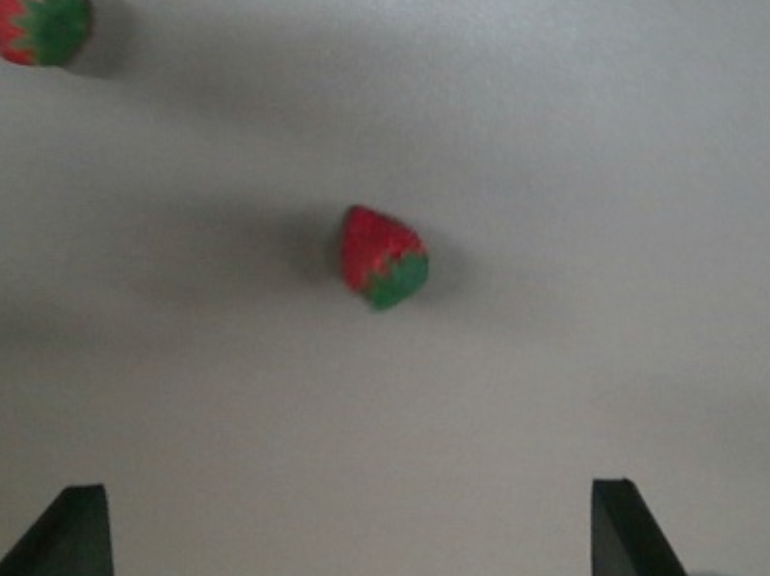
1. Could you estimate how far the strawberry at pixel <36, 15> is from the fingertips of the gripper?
roughly 18.8 cm
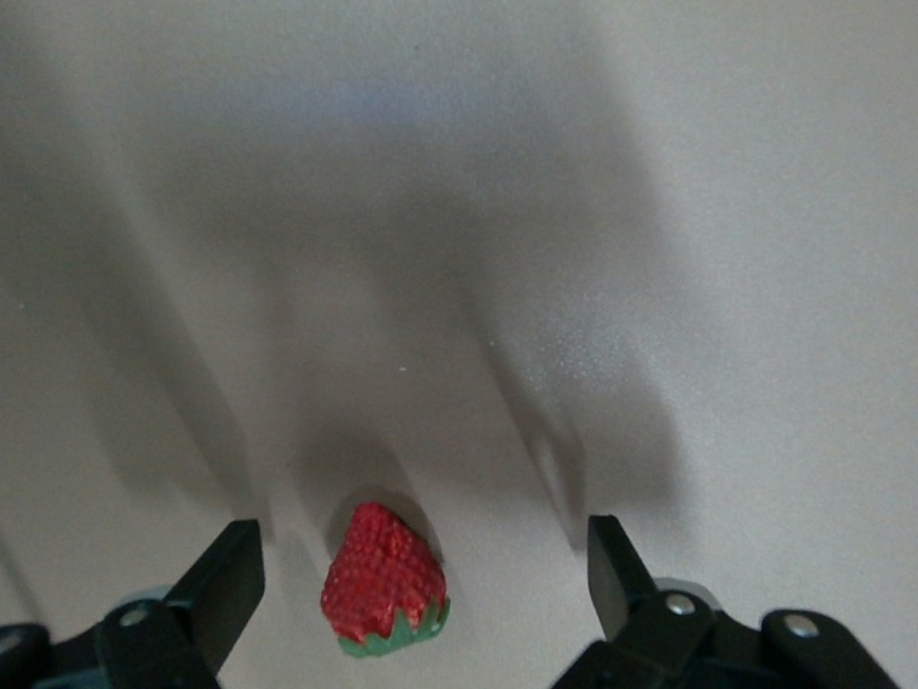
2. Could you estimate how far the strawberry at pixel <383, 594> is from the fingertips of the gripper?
roughly 2.8 cm
